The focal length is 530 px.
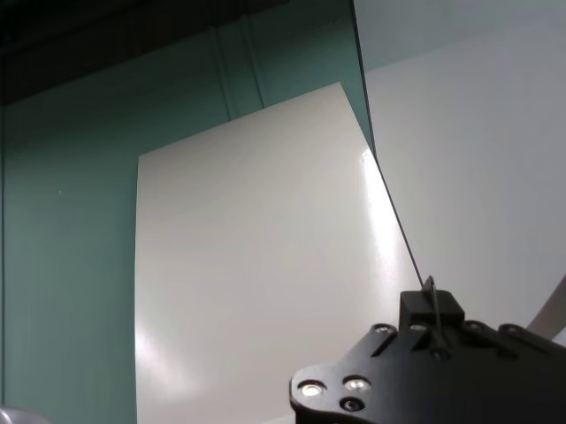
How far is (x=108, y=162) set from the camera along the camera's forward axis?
2094 mm

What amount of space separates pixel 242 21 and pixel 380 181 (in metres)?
0.99

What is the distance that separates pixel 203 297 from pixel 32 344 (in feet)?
2.41

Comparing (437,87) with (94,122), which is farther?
(94,122)

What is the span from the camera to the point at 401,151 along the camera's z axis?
1.09m

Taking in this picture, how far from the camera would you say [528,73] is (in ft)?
3.18

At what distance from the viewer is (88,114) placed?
221.7 cm

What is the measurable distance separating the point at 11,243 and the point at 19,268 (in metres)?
0.12

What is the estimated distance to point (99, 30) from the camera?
2356 mm

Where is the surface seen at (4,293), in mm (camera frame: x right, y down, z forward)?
(-1053, 273, 1987)

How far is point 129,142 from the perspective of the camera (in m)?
2.11

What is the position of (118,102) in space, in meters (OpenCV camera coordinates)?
(-0.706, -0.476, 2.198)

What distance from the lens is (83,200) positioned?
2055 millimetres

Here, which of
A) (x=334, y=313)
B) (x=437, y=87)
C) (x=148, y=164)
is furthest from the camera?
(x=148, y=164)

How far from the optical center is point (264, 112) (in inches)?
77.17

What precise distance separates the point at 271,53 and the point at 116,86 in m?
0.67

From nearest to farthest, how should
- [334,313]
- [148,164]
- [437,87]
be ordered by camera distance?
[437,87]
[334,313]
[148,164]

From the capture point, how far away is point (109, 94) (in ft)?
7.31

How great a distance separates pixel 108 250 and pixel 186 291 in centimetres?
48.9

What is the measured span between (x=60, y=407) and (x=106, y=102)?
118.5 cm

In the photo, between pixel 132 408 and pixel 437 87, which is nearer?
pixel 437 87

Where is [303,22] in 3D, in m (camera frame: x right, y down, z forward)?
(0.049, -0.772, 2.107)
